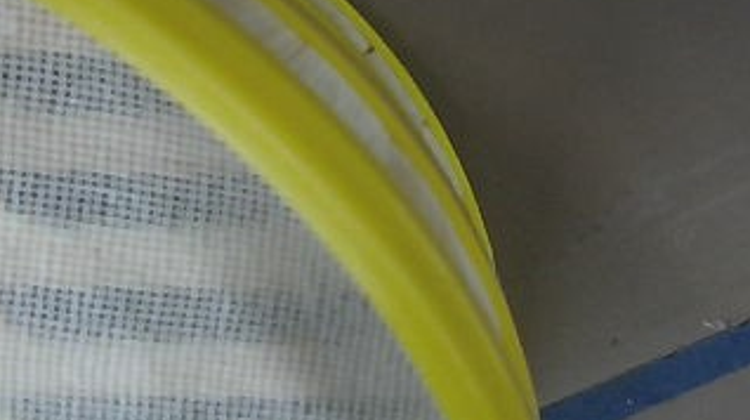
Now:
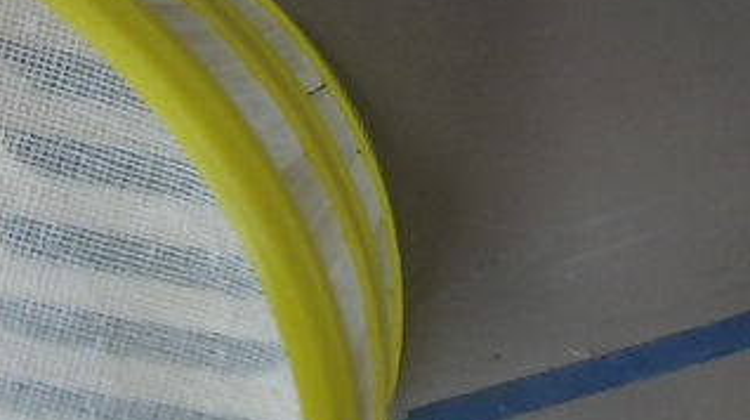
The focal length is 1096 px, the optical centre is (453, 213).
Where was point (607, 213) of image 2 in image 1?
[725, 152]
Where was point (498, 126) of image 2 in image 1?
[582, 64]
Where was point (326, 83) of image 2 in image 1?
[372, 43]
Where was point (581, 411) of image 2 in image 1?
[723, 394]
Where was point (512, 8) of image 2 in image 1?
out of view
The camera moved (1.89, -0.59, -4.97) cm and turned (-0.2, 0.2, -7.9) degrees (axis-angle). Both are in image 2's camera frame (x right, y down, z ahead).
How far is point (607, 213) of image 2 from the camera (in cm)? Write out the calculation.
In image 1: (725, 152)
Lens distortion: small
Without the rotation = (725, 152) rotated by (0.2, -0.2, 7.9) degrees = (727, 186)
Parallax in x = 727 − 607 = 120 px
Pixels from centre = 727 − 453 = 274 px
Depth = (focal length × move right − pixels from centre × move ahead) / parallax = (1096 × 1.89 − 274 × (-4.97)) / 120 = (2071.44 − (-1361.78)) / 120 = 3433.22 / 120 = 28.6 cm
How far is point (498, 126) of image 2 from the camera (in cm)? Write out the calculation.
In image 1: (582, 64)
Lens distortion: small
Without the rotation = (582, 64) rotated by (0.2, -0.2, 7.9) degrees = (598, 79)
Parallax in x = 598 − 498 = 100 px
Pixels from centre = 598 − 453 = 145 px
Depth = (focal length × move right − pixels from centre × move ahead) / parallax = (1096 × 1.89 − 145 × (-4.97)) / 100 = (2071.44 − (-720.65)) / 100 = 2792.09 / 100 = 27.9 cm
